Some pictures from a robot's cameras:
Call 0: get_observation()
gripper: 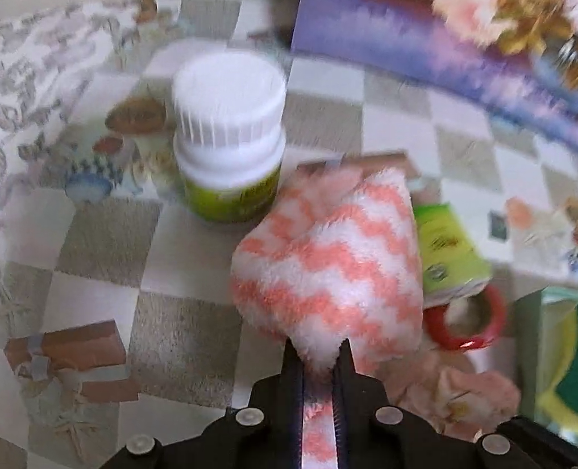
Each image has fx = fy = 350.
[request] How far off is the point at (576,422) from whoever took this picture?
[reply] 0.137 meters
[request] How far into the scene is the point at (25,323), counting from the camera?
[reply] 0.174 meters
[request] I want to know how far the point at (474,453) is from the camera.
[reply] 0.058 meters
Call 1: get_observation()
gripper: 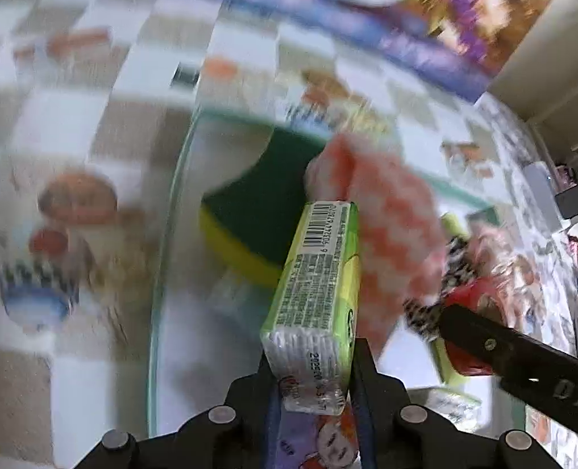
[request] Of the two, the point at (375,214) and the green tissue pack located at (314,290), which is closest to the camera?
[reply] the green tissue pack located at (314,290)
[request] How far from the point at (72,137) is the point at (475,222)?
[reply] 0.367 meters
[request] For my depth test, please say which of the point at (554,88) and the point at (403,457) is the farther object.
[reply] the point at (554,88)
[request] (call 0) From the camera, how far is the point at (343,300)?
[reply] 0.107 meters
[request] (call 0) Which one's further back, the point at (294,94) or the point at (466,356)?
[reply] the point at (294,94)
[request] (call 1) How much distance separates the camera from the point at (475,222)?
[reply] 0.324 meters
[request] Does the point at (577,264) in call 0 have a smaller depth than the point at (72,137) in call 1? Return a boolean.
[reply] false
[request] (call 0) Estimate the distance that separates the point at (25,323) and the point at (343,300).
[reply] 0.204 meters
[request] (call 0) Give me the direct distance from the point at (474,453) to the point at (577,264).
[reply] 0.292 meters
